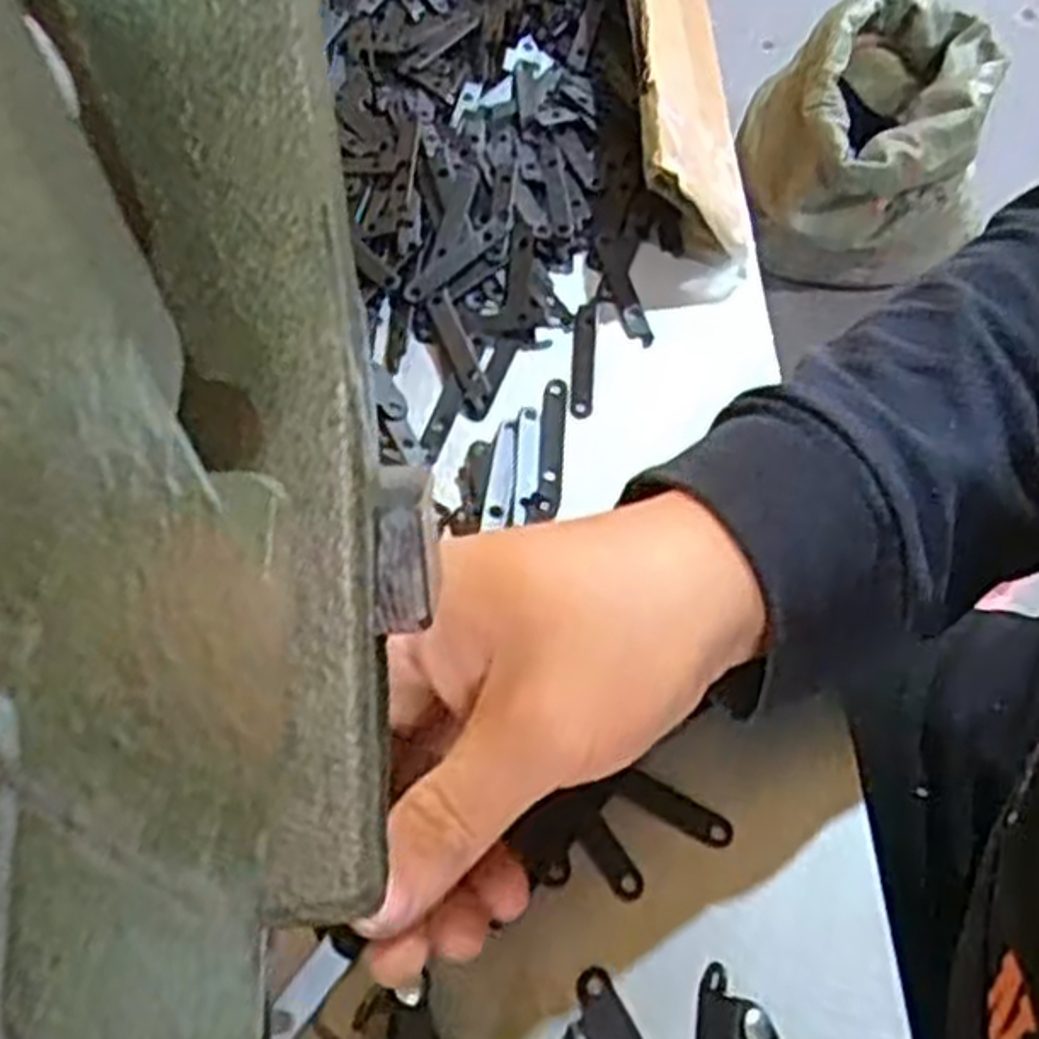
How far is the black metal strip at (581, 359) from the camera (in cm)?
43.7
